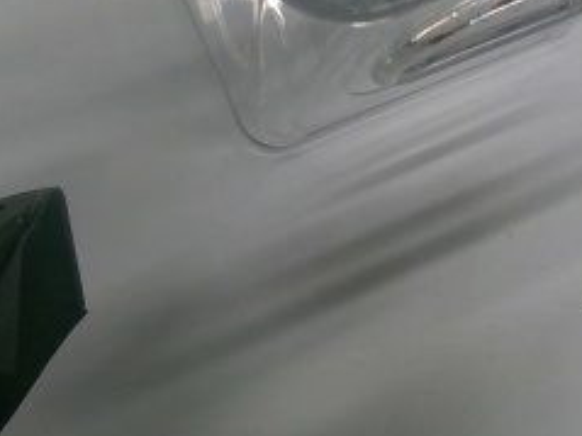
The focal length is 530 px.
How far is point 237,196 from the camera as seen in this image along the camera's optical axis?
124 mm

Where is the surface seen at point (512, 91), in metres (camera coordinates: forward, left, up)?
(0.135, -0.058, 0.033)

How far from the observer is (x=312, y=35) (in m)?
0.129

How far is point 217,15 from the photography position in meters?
0.127

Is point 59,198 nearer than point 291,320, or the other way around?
point 59,198

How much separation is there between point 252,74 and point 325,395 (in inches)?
3.06

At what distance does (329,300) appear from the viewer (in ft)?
0.410

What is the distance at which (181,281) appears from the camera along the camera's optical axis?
0.121 metres

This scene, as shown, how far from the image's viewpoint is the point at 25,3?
12.2cm

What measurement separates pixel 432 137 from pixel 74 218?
87 millimetres

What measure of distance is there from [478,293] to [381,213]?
0.032m

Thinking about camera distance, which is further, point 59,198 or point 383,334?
point 383,334

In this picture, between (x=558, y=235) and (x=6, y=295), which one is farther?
(x=558, y=235)

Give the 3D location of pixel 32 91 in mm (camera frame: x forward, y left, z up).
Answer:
(120, 57, 28)

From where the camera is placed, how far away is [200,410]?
11.9cm

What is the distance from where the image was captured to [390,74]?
0.131 m

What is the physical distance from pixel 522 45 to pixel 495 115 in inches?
0.82

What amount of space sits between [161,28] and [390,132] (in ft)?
0.194

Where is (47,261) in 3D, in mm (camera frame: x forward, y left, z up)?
(82, 37, -7)

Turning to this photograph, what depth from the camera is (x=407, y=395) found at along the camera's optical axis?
0.126 m

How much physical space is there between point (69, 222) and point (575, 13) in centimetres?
13.6
